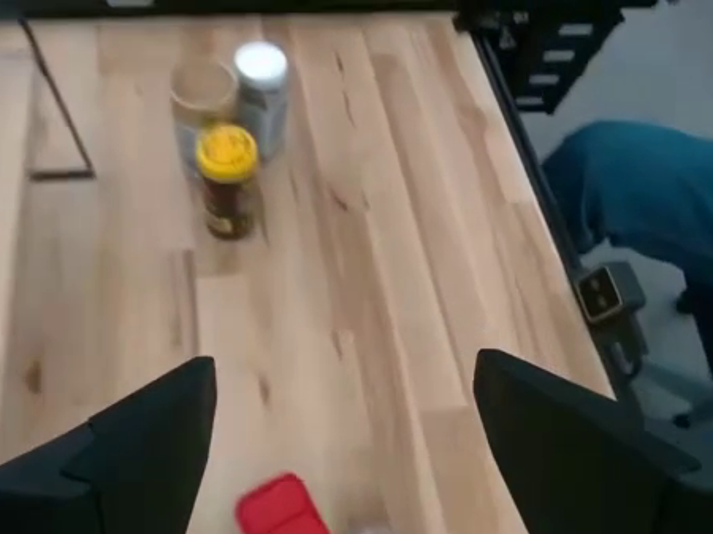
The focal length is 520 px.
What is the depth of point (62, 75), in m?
0.557
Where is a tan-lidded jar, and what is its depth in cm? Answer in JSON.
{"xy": [203, 81], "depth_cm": 43.1}
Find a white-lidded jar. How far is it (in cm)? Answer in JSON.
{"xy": [259, 62], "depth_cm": 44.6}
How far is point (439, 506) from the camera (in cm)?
40.9
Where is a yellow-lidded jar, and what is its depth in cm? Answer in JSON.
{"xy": [227, 148], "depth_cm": 40.4}
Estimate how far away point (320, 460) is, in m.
0.415
